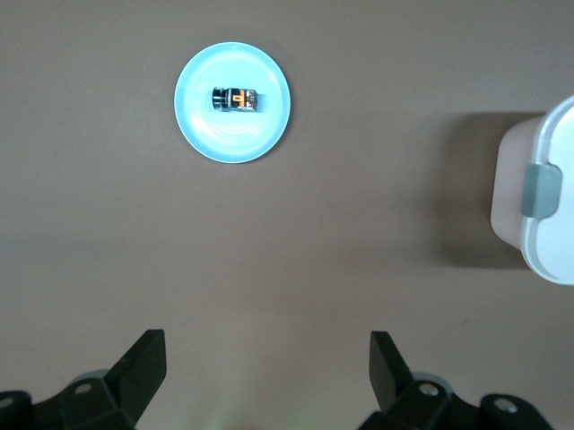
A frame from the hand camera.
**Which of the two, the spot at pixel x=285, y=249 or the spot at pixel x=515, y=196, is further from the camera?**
spot at pixel x=285, y=249

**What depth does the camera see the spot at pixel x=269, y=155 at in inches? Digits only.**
22.8

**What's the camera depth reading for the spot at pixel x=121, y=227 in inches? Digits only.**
24.2

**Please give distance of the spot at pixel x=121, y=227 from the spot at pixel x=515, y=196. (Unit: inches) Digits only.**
24.8

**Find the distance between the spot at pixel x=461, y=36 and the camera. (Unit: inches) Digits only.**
20.9

